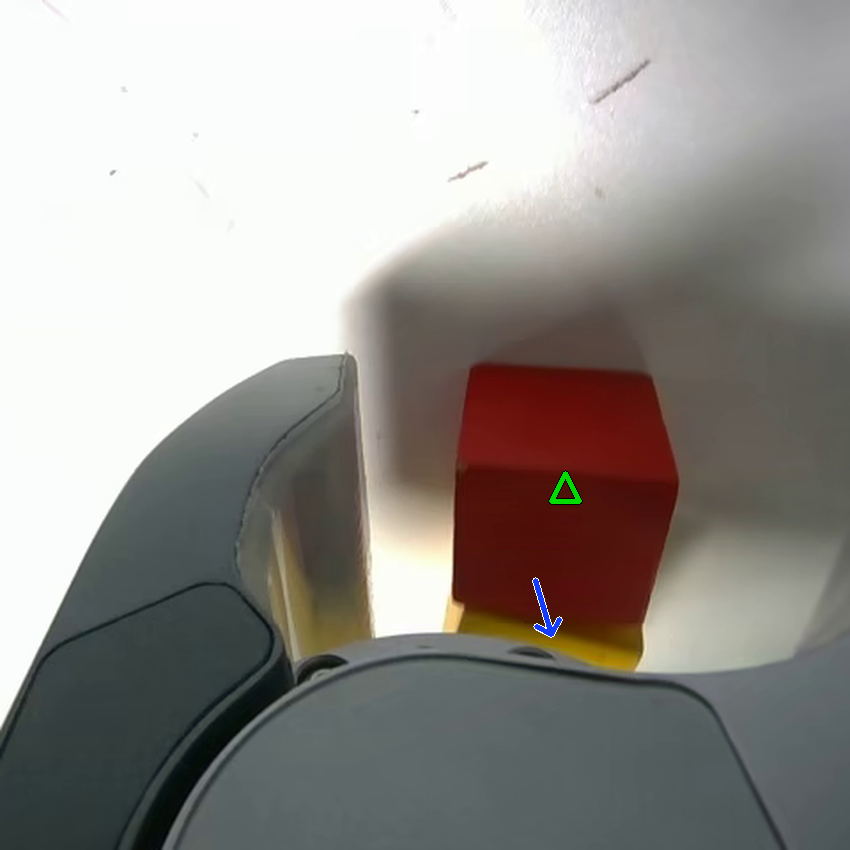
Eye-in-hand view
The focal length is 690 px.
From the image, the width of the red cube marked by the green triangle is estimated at 4.0 cm.
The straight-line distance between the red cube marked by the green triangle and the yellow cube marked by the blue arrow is 3.9 cm.
